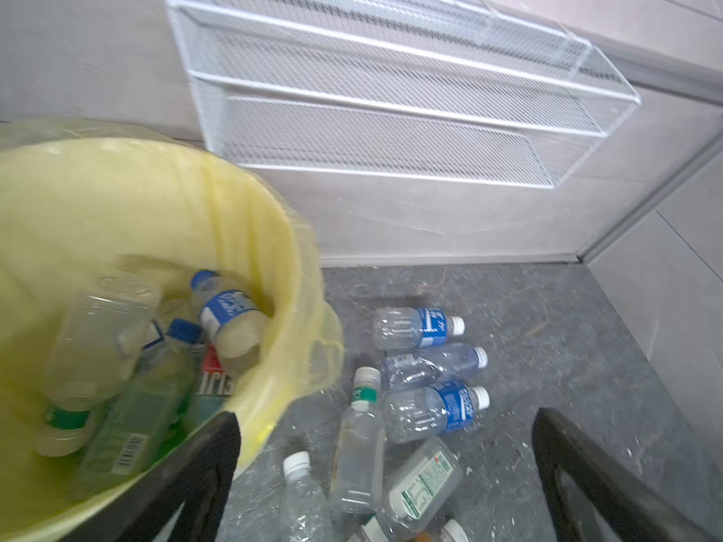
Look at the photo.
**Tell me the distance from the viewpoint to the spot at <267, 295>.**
37.4 cm

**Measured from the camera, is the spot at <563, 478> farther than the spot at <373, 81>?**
no

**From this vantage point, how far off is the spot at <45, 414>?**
30.5 cm

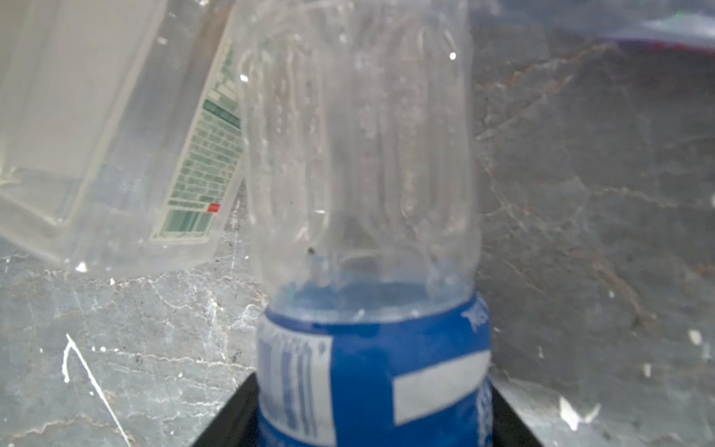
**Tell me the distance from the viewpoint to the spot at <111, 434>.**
17.8 cm

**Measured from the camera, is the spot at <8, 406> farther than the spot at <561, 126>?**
yes

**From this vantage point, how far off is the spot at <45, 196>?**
8.8 cm

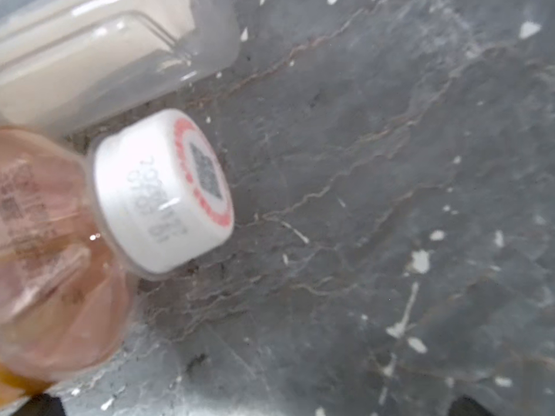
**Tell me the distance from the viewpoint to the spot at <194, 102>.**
11.5 cm

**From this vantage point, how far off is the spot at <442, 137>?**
10.3 cm

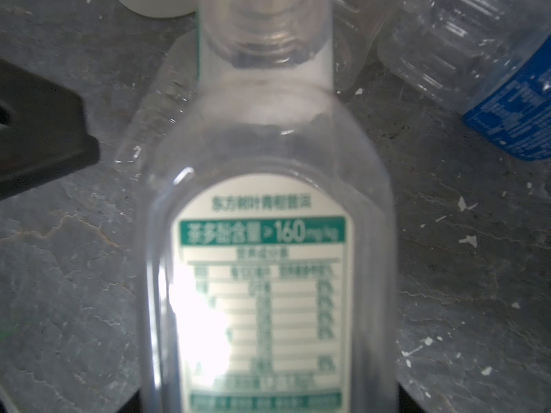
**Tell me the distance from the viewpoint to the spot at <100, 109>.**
25.0 cm

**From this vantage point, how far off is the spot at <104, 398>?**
21.3 cm

